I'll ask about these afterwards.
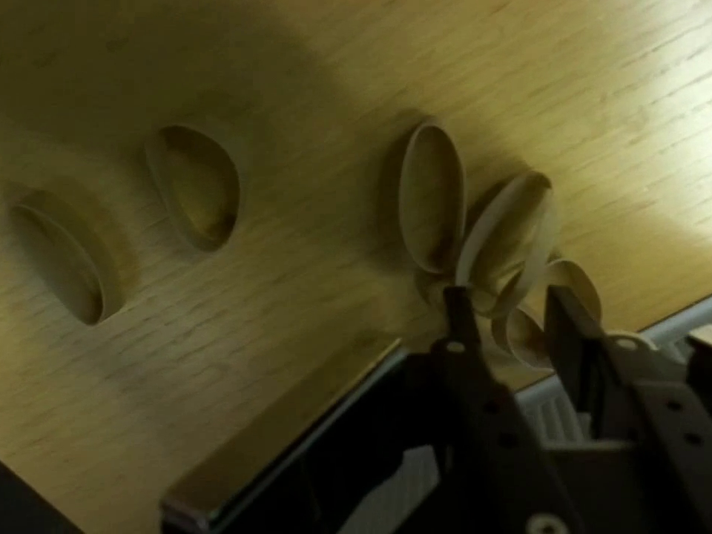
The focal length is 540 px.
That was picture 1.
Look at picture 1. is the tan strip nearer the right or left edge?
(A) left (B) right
A
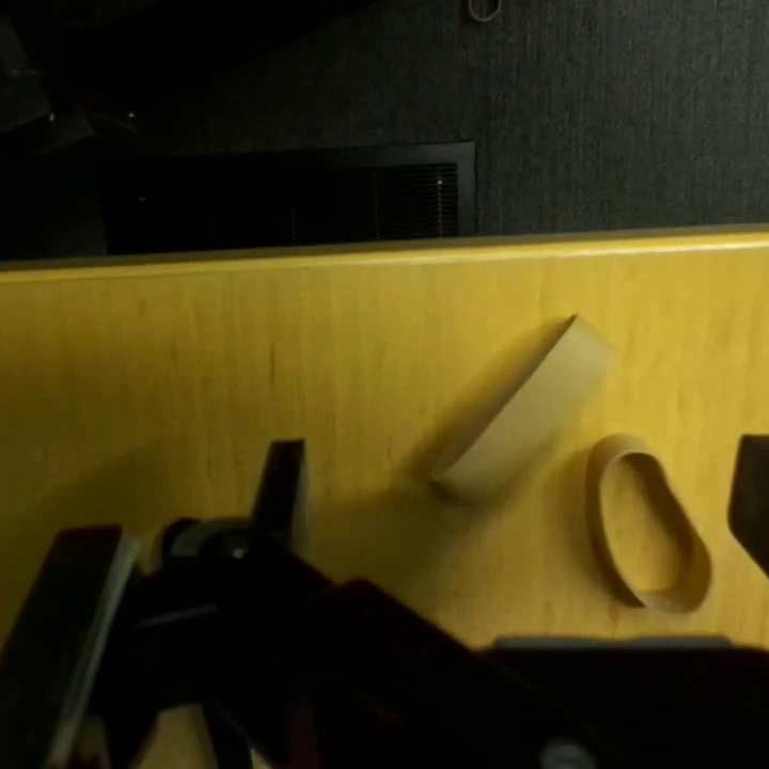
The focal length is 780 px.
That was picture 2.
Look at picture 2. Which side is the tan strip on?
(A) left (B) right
B
